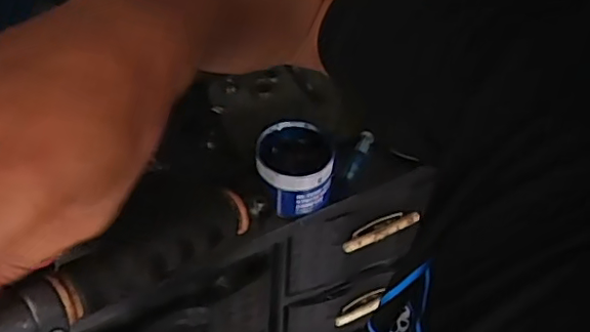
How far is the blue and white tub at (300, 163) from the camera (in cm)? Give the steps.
Edge pixels: (294, 120), (294, 217)
Physical span ≈ 13.0 cm
Apparent span = 217 - 120 = 97 px
Focal length ≈ 610 px
Distance from the camera = focal length × physical span / apparent span = 610 × 13.0 / 97 = 81.8 cm
